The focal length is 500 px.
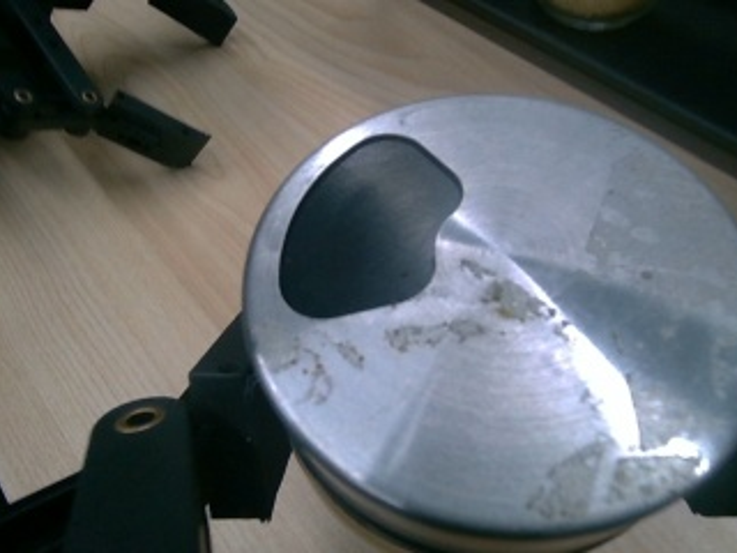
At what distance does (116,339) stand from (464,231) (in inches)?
6.49

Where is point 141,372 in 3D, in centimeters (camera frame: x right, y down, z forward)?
(-8.3, 3.5, 19.2)

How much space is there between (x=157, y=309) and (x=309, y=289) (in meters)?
0.14

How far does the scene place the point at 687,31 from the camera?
0.862 feet

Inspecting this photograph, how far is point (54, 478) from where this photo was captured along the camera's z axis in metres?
0.17

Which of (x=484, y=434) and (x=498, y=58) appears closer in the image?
(x=484, y=434)

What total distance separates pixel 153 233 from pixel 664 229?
20.4 centimetres

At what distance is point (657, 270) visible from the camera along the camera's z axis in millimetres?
77

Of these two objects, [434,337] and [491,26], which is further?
[491,26]

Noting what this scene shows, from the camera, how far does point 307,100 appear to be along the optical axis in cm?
26.5

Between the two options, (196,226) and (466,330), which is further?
(196,226)

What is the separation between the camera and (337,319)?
0.08 meters

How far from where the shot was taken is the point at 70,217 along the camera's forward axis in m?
0.23

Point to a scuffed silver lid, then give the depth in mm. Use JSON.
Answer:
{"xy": [505, 312], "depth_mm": 75}

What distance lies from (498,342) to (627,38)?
0.869 feet

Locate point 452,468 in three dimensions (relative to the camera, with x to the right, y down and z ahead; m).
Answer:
(0.011, 0.025, 0.065)

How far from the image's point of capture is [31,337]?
8.01 inches

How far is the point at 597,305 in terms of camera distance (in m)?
0.07
